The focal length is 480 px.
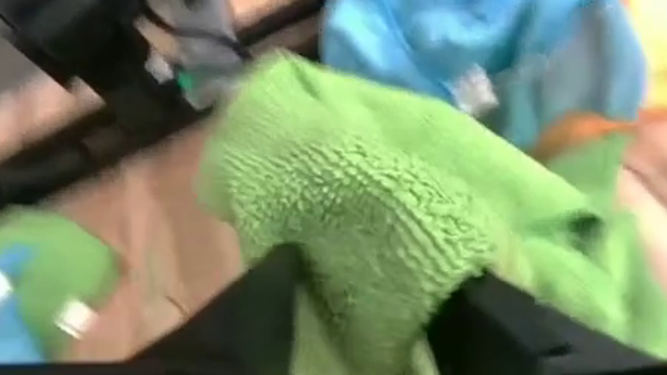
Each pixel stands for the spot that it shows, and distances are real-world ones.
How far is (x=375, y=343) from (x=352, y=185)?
0.101ft

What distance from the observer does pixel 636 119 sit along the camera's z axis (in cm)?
25.5

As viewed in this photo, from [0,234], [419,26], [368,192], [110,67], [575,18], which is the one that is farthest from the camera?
[0,234]

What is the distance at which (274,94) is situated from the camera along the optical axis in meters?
0.121

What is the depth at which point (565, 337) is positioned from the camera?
6.5cm

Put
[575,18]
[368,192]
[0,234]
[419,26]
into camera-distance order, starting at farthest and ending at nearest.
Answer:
[0,234] > [419,26] > [575,18] > [368,192]

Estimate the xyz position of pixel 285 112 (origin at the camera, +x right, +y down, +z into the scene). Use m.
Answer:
(-0.012, -0.018, 0.116)

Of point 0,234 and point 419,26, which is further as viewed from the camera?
point 0,234

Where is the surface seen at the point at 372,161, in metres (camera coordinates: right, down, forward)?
(0.007, -0.005, 0.093)

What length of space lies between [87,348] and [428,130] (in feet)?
0.965

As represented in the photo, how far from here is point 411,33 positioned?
280 millimetres

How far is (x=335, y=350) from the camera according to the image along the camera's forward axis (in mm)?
104

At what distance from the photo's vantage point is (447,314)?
8.8 cm

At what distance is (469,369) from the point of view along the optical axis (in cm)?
7.9

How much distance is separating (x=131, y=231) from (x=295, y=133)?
293mm

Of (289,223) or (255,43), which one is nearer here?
(289,223)

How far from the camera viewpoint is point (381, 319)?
0.091 meters

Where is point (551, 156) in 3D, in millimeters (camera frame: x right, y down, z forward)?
(118, -17, 265)

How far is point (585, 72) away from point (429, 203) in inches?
8.02

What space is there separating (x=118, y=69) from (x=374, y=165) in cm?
29.8

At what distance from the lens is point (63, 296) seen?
0.335 metres

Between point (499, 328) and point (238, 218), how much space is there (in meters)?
0.063
